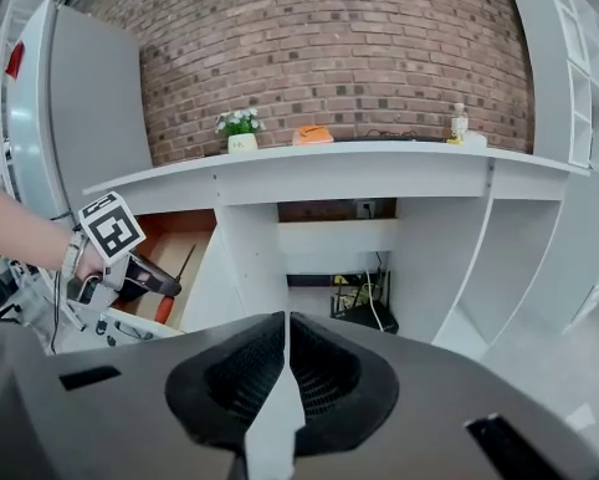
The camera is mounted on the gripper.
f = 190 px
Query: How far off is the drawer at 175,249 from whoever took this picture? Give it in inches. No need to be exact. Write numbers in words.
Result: eighteen inches
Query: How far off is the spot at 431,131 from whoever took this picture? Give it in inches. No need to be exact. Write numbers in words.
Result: twenty-seven inches
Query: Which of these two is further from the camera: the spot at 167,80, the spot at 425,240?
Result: the spot at 167,80
